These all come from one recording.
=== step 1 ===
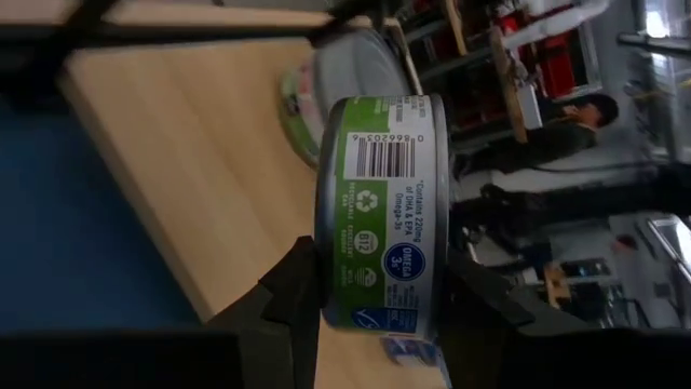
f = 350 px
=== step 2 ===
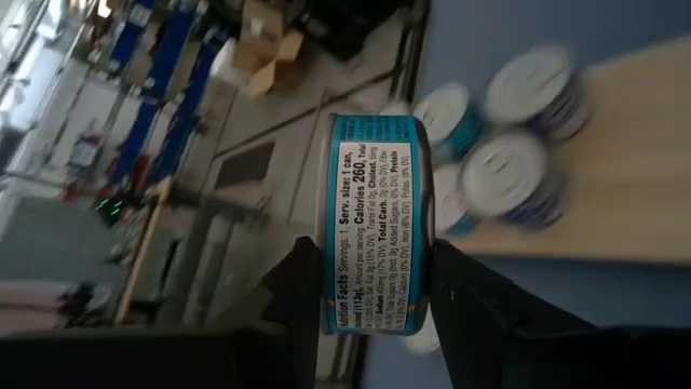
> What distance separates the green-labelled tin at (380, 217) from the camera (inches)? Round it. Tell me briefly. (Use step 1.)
About 4 in from the camera.
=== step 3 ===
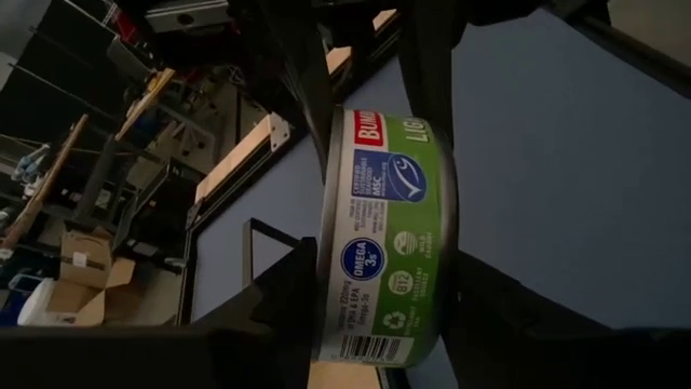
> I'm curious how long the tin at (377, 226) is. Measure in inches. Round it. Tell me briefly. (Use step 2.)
Best guess, 3 in.
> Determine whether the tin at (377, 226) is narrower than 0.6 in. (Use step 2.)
No.
